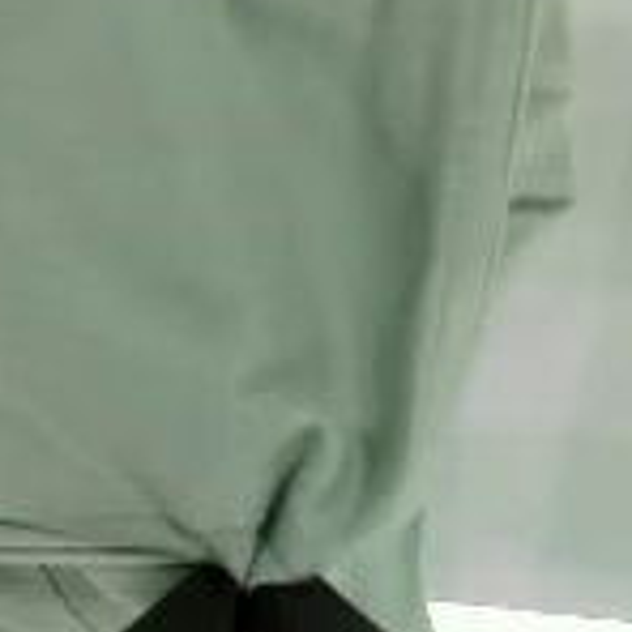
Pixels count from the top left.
If you measured straight from the surface at 561,582 to the surface at 612,595 with a ruler, what would you get? In meters, please. Just the number.
0.015

What distance separates the surface at 254,587 from the camera? In meters, please. Just the number.
0.177

What's the range from the camera to the surface at 484,412? In meters, please. Just the number.
0.249

Estimate the distance that separates the surface at 578,501 and the surface at 484,412. In meters, please. Just the number.
0.038

What depth would a depth sensor at the camera report for the surface at 518,356? In meters, please. Just the number.
0.244

So is the surface at 612,595 further from the camera than 0.13 m, would you say? True or false?
True

Compute the depth of the surface at 497,484 in camera coordinates. In meters, please. Just the number.
0.258

camera to the surface at 578,501 distance pls
In meters, please. Just the number.
0.261

